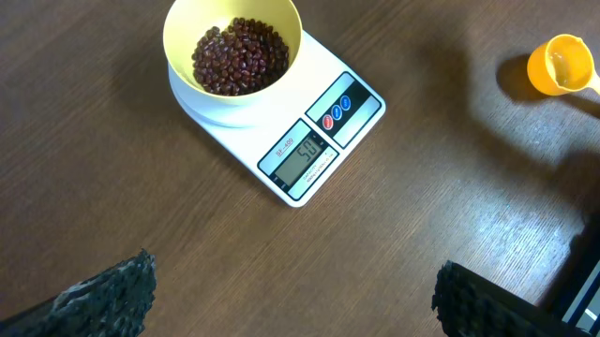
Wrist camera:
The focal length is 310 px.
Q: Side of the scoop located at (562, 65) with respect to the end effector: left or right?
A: right
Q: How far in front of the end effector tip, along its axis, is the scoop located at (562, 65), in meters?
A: around 0.292 m
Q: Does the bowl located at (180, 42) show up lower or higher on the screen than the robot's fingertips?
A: higher
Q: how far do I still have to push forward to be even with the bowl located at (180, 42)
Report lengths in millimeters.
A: around 230 mm
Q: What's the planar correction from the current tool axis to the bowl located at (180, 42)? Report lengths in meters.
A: left 0.110 m, up 0.055 m
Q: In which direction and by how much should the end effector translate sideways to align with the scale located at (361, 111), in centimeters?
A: right 6.5 cm
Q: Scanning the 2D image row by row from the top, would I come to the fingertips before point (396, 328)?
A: yes
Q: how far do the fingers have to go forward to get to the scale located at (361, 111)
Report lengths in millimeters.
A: around 248 mm
